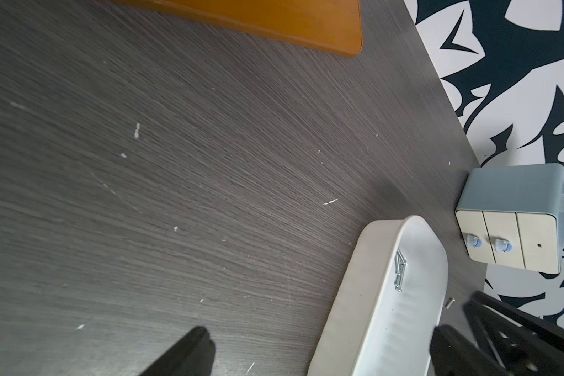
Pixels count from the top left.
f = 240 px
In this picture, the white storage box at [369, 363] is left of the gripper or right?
right

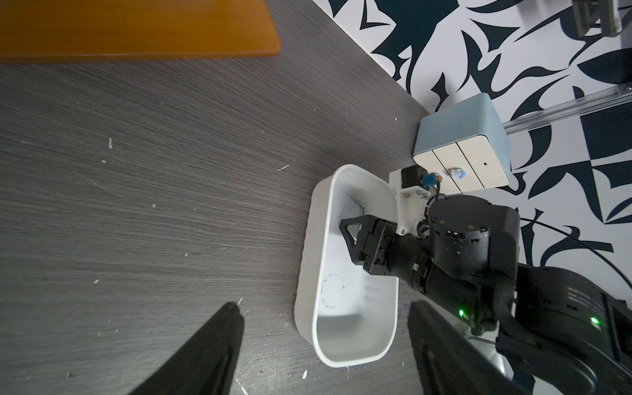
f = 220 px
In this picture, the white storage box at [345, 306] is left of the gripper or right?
right

